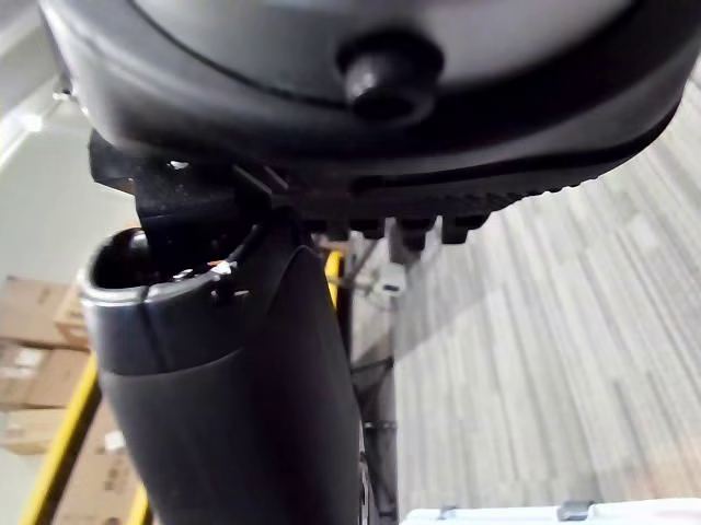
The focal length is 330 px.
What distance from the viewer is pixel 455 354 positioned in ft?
3.702

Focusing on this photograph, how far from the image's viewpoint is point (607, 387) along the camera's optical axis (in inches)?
27.10

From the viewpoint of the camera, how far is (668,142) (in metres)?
0.650

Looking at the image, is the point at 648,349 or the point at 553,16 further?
the point at 648,349

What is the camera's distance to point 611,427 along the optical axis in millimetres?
668

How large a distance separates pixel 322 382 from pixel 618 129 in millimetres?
74

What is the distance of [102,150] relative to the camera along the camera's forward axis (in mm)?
66

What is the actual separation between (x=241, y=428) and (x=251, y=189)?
4.5cm

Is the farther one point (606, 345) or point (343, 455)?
point (606, 345)

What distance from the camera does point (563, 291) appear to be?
31.96 inches

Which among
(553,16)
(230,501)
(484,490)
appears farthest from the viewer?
(484,490)

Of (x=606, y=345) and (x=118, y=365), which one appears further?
(x=606, y=345)

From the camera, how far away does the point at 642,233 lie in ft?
2.211

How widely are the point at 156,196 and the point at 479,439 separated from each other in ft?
3.699

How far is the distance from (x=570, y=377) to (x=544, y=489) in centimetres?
27.3

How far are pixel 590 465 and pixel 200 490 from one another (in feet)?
2.943

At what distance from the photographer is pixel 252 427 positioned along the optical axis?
6.1cm

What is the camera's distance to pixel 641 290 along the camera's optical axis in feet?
2.168

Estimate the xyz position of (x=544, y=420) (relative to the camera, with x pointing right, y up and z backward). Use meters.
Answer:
(0.453, -0.372, -0.803)

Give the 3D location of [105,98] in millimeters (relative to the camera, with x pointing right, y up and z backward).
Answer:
(-41, 27, -53)

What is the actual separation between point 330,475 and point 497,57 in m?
0.085

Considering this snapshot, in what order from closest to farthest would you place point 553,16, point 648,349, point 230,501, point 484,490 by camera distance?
1. point 553,16
2. point 230,501
3. point 648,349
4. point 484,490

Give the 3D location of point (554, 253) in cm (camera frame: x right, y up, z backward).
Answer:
(50.4, 3.6, -84.9)
